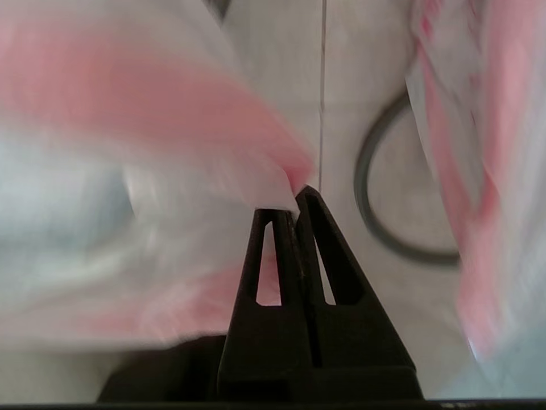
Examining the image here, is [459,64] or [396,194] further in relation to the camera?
[396,194]

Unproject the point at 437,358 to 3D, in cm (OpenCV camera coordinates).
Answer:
(26.2, 24.5, 58.9)

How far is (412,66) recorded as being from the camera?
0.36 metres

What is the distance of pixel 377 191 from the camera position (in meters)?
0.43

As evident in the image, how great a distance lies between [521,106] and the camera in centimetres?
19.5

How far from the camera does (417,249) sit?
47.6cm

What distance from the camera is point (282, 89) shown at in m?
0.38

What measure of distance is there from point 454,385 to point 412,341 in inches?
5.39

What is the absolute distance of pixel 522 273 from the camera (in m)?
0.23

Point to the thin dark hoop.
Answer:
[415, 252]

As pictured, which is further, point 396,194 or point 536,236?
point 396,194

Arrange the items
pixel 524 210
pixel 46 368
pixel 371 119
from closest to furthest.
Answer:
1. pixel 524 210
2. pixel 371 119
3. pixel 46 368

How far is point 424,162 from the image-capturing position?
0.41 meters

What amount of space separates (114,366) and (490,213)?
62.2cm

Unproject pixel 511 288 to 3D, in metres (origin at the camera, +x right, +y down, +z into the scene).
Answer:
(0.149, 0.052, 0.231)

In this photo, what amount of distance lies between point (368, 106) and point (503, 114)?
195 millimetres

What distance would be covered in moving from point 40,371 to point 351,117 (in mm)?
721

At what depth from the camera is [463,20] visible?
0.925 feet
